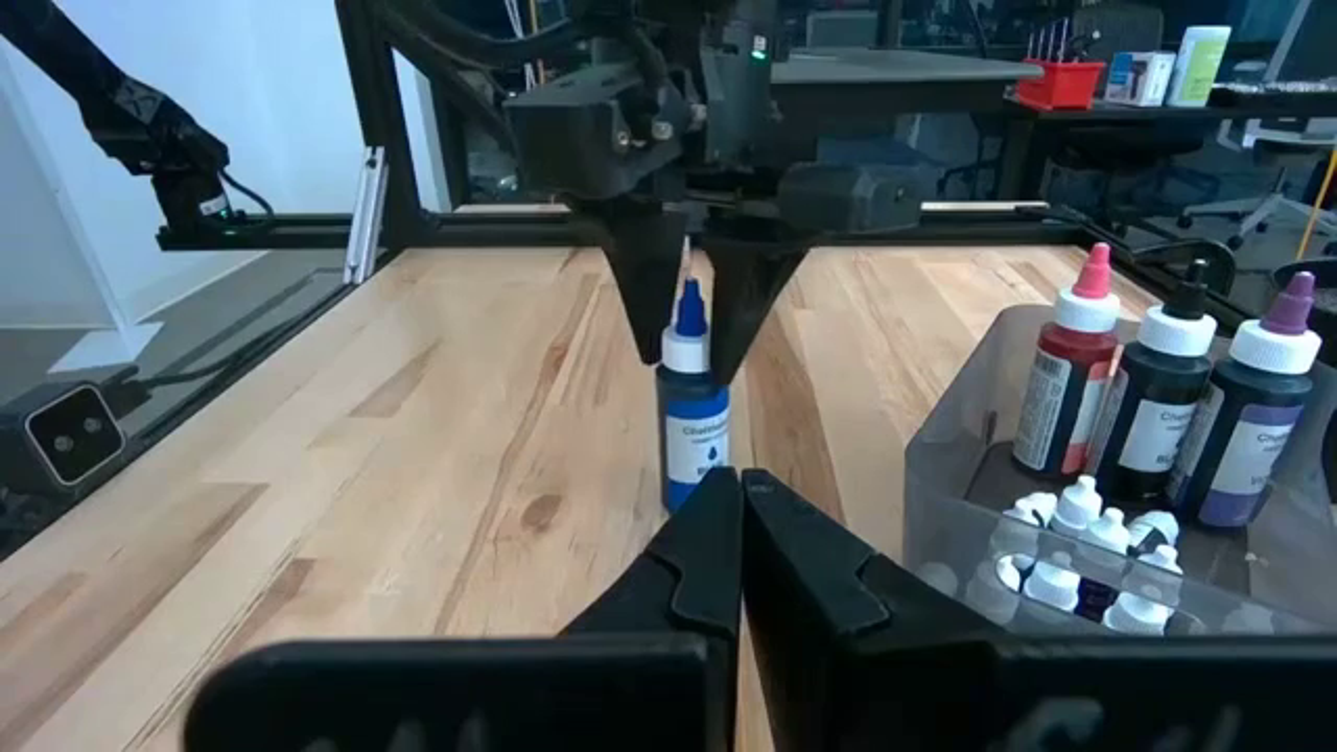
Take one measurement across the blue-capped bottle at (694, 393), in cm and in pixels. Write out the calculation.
Real span: about 3.3 cm
Edges: (659, 395), (728, 392)
Span in pixels = sqrt((728 - 659)^2 + (395 - 392)^2) = 69 px
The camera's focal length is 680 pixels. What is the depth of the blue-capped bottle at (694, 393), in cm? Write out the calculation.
Distance from the camera = focal length * real span / span in pixels = 680 * 3.3 / 69 = 32.5 cm
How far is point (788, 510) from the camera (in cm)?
8.7
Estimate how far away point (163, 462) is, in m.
0.391
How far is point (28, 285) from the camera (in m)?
2.577
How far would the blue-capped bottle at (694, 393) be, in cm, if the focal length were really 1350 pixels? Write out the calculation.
Distance from the camera = focal length * real span / span in pixels = 1350 * 3.3 / 69 = 64.6 cm
